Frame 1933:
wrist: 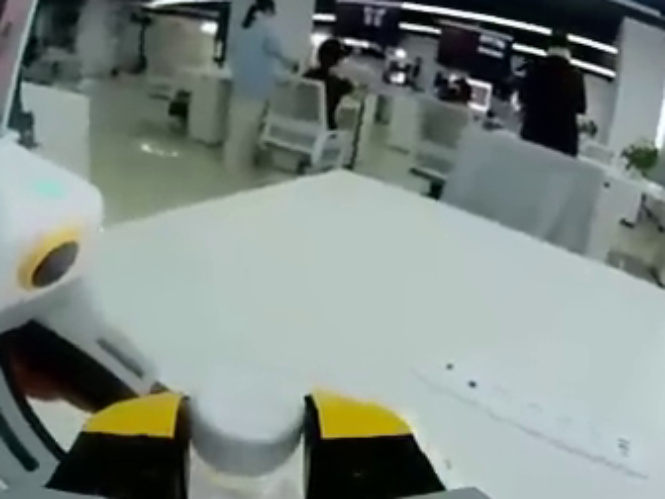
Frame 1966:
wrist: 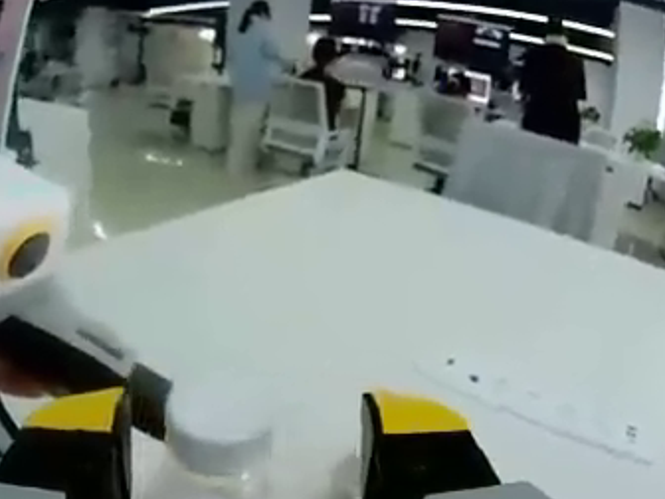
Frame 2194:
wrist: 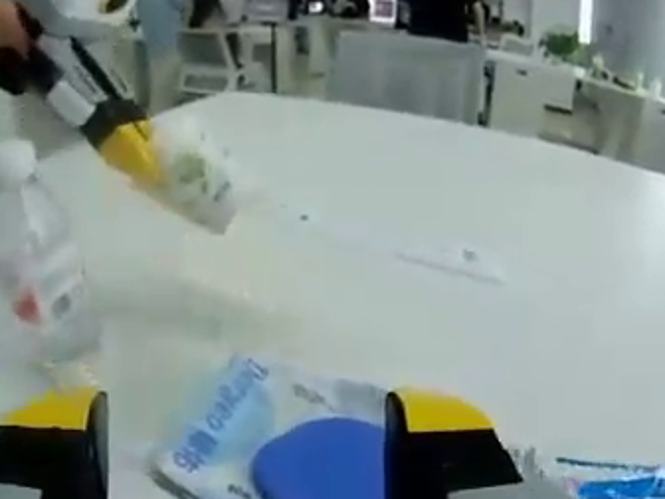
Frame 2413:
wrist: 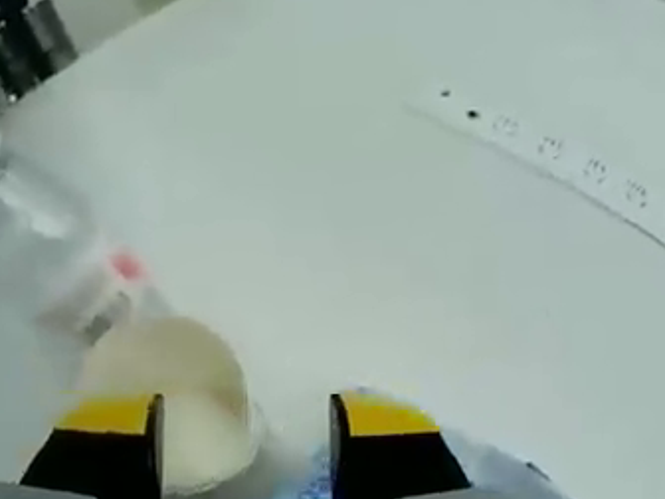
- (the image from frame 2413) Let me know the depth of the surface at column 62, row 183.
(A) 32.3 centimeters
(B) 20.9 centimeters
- A
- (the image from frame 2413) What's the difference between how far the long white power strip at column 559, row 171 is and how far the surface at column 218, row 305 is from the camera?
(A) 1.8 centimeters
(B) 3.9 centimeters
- B
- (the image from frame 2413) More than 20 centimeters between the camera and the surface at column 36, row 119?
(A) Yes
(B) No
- A
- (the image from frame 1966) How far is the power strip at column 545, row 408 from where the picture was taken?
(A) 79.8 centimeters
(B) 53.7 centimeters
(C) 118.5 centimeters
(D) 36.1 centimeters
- D
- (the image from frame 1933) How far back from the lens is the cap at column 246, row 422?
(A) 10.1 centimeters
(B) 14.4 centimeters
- A
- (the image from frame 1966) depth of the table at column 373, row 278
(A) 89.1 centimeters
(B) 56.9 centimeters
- B
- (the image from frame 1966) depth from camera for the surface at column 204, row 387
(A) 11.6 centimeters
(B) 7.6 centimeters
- A
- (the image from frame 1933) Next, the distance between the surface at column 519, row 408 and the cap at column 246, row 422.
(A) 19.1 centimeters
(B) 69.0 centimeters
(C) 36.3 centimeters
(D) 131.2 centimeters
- C
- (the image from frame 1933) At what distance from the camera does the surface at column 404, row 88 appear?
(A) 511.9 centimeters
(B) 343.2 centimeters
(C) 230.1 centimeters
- B
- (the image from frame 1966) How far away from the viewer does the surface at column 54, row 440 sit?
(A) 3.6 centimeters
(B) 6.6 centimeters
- B
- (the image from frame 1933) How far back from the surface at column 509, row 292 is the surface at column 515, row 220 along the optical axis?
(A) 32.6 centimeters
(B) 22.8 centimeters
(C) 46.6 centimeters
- C
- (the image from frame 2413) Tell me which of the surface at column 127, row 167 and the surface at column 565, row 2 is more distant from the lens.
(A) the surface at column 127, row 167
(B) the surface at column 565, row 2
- B
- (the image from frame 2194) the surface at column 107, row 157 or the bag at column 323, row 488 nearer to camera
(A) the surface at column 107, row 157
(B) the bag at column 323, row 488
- B
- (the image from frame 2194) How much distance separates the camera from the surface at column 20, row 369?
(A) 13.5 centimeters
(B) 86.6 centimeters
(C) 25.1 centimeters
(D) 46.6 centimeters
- C
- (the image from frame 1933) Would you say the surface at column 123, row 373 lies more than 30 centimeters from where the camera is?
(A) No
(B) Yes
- A
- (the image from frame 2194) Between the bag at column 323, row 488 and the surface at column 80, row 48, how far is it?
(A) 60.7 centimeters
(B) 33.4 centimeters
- B
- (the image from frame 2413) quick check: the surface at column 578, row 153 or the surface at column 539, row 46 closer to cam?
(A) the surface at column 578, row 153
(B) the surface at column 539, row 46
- A
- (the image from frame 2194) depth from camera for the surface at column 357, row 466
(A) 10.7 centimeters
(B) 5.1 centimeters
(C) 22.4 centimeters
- C
